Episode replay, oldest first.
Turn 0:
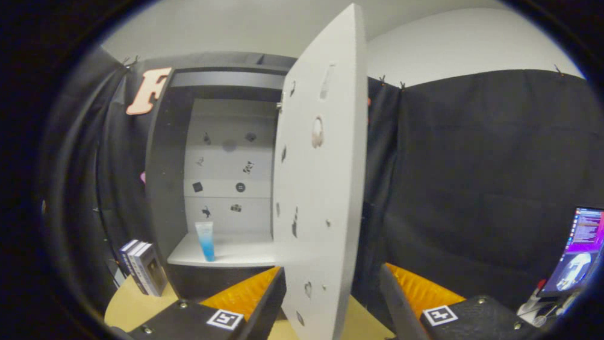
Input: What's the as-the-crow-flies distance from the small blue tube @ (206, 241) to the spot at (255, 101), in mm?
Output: 641 millimetres
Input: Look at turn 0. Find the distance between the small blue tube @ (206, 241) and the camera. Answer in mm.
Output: 482 millimetres or so.
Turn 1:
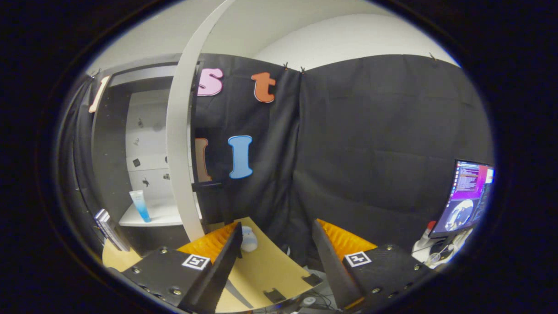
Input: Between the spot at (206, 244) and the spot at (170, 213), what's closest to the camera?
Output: I'd say the spot at (206, 244).
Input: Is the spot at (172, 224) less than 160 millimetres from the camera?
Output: no
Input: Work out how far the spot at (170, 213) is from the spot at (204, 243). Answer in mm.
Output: It comes to 512 millimetres.
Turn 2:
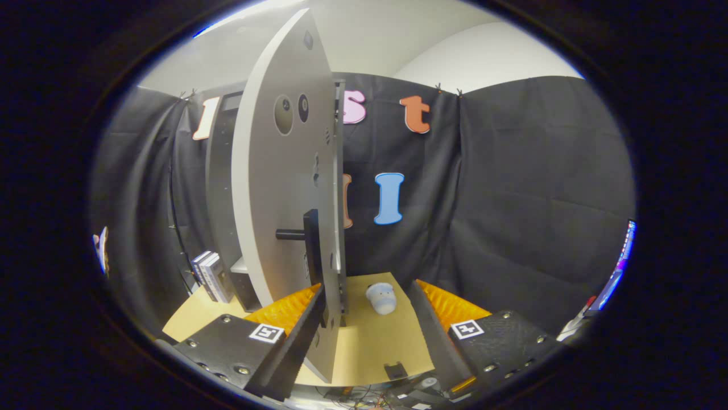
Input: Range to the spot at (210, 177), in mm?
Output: 415 millimetres from the camera.
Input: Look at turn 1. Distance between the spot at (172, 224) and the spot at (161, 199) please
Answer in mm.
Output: Looks like 254 millimetres.
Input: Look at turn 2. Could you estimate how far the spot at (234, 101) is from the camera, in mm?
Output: Around 375 millimetres.
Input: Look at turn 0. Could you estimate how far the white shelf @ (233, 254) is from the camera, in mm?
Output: 540 millimetres from the camera.
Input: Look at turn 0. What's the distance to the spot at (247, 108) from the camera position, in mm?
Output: Looks like 782 millimetres.
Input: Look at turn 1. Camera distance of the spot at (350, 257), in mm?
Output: Maybe 63 millimetres.
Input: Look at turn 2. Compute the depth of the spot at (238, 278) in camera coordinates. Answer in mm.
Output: The camera is 503 millimetres from the spot at (238, 278).
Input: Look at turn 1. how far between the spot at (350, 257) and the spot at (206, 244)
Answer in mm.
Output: Looks like 101 millimetres.
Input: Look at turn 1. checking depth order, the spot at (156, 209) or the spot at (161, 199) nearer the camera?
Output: I'd say the spot at (156, 209).
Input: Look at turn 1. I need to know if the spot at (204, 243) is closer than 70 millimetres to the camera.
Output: no
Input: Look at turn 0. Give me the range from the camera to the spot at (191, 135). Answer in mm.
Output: Looks like 711 millimetres.
